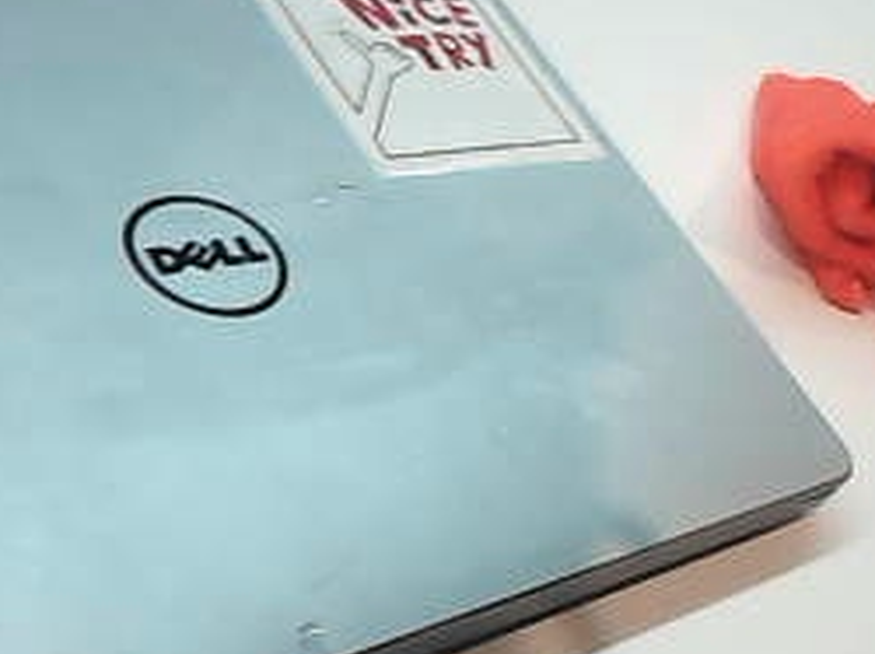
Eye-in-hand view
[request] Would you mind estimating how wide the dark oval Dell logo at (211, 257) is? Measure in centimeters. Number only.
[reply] 4.0
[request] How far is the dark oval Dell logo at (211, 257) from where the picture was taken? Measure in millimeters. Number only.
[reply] 400
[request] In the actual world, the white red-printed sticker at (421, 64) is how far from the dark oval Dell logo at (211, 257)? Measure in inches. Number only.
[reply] 5.0
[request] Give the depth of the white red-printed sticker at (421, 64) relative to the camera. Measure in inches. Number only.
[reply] 19.7
